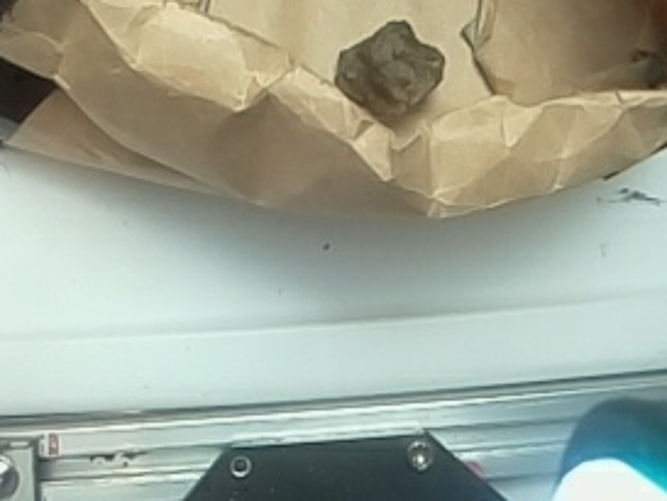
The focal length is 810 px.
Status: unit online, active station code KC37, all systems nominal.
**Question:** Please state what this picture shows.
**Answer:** The picture shows a dark, rough lump resembling a rock on crumpled brown paper, with a white surface and metal framing below it.

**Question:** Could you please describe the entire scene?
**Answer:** A dark, rough lump resembling a rock rests on crumpled brown paper at the top of the view. Below the paper is a smooth white surface with a few small dark marks. Along the bottom edge are a silver metal rail and a black plate with two visible fasteners or holes, and a bright glare appears in the lower right corner.

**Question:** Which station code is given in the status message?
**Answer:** The station code given is KC37.

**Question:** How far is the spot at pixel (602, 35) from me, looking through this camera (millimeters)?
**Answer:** 299

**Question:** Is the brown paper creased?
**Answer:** Yes, it is creased.

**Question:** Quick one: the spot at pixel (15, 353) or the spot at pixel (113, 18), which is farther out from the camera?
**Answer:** spot at pixel (15, 353)

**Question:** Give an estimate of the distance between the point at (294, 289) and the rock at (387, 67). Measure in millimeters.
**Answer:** 83

